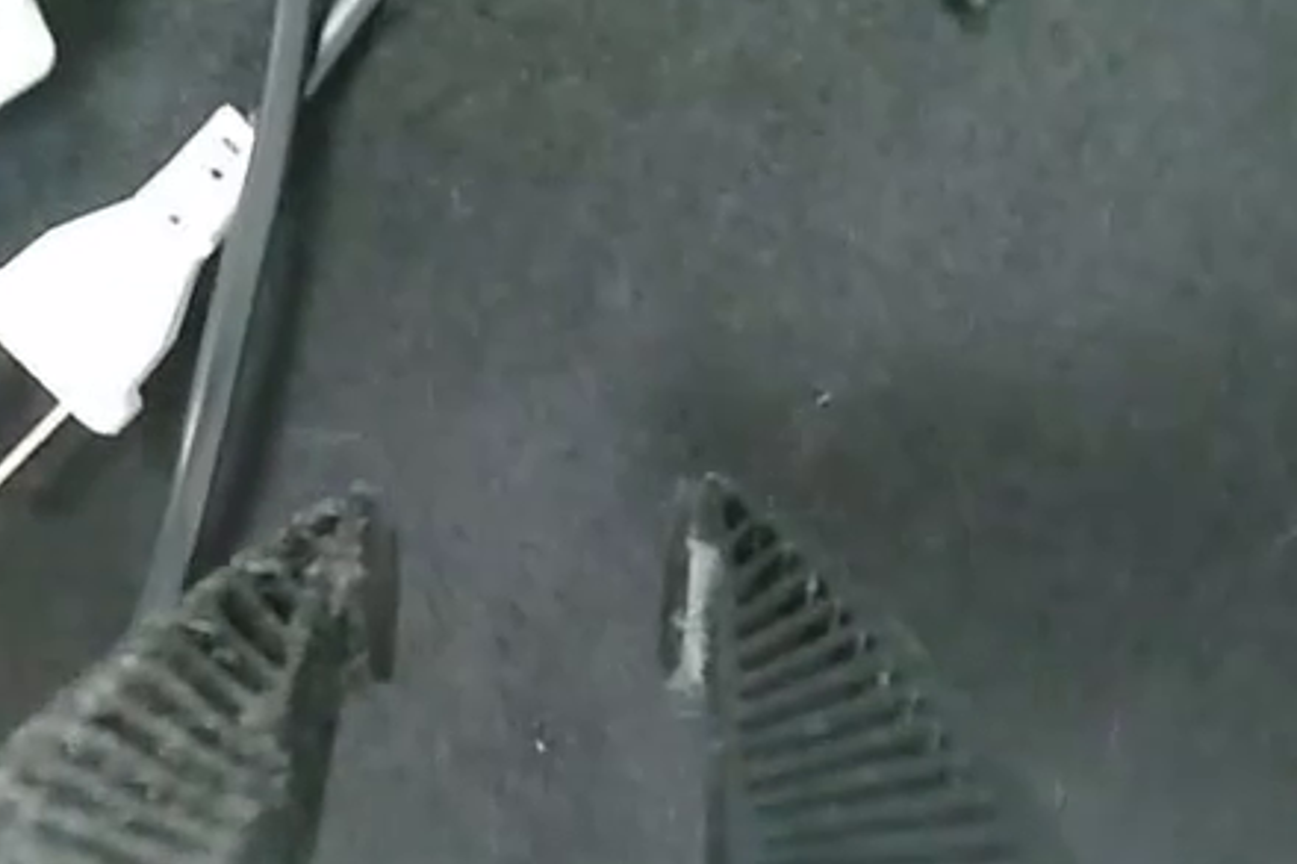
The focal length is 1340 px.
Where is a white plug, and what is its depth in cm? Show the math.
Position in the image: (89, 302)
Opposite edges: (53, 227), (149, 372)
Size in the image = √((149 − 53)² + (372 − 227)²) = 174 px
Physical size ≈ 2.0 cm
Depth = focal length × physical size / size in the image = 1340 × 2.0 / 174 = 15.4 cm
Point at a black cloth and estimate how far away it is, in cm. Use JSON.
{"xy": [1059, 305], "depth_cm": 15.5}
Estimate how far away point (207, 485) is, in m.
0.164
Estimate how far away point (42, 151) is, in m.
0.161
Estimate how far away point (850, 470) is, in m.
0.159
